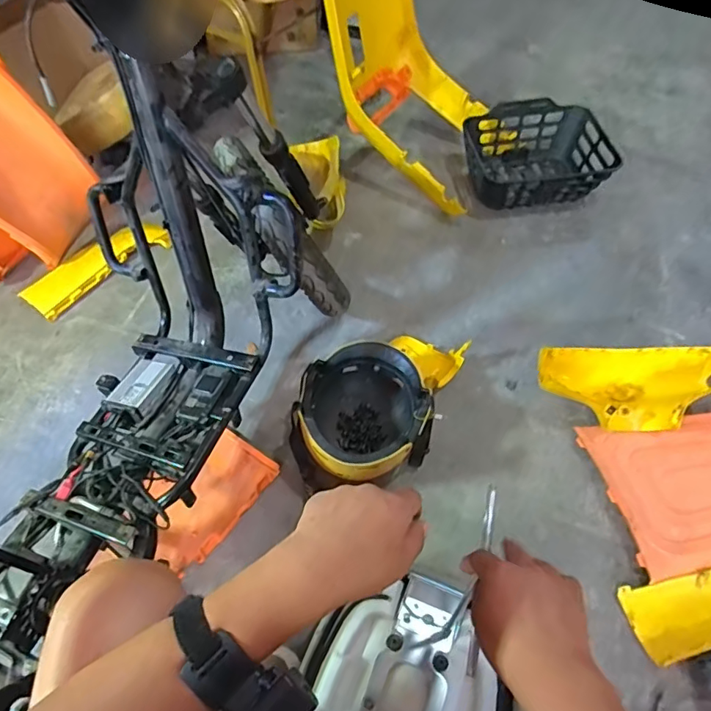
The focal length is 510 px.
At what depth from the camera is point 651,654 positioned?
741mm

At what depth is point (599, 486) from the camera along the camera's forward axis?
2.972 feet

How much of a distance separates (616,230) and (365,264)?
594 mm

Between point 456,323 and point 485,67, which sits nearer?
point 456,323

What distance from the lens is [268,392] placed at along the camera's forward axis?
1018mm

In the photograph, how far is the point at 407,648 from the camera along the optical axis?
2.226 ft

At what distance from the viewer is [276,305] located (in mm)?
1121

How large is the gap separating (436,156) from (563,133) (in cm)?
31.3

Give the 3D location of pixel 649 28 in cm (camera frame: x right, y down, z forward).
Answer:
(92.4, -102.7, 186.8)

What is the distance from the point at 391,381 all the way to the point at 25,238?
2.821 ft

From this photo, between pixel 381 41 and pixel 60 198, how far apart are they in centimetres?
87.5

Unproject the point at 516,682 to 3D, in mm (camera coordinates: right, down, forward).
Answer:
(113, 234, 351)

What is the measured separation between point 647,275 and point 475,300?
1.274 ft

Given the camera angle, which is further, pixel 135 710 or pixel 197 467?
pixel 197 467

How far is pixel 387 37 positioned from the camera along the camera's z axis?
138.2cm

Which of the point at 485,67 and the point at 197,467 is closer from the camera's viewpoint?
the point at 197,467

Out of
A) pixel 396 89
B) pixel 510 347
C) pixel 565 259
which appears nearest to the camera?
pixel 510 347

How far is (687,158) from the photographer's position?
148.1cm

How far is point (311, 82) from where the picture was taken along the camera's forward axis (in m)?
1.70

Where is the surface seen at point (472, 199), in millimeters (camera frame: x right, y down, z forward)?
(278, -375, 1349)

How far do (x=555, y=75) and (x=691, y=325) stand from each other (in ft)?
3.03

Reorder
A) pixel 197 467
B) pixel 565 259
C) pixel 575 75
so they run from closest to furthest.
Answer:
1. pixel 197 467
2. pixel 565 259
3. pixel 575 75

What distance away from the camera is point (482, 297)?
45.75 inches
